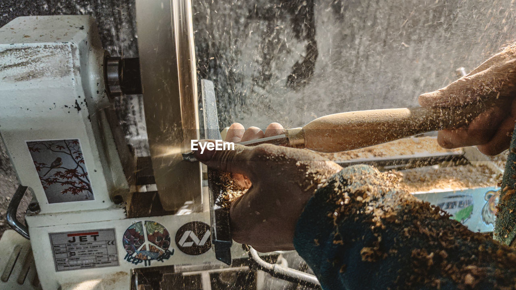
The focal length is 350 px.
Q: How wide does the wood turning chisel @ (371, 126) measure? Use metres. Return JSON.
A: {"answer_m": 0.038}
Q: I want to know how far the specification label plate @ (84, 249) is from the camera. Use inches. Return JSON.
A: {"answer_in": 18.6}
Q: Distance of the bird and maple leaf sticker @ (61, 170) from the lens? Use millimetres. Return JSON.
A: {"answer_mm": 424}
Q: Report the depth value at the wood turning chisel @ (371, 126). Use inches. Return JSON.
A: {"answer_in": 15.4}
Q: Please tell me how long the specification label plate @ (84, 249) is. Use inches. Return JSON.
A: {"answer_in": 3.4}
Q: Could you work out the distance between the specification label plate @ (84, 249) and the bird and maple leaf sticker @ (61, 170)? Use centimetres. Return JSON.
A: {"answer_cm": 11.9}
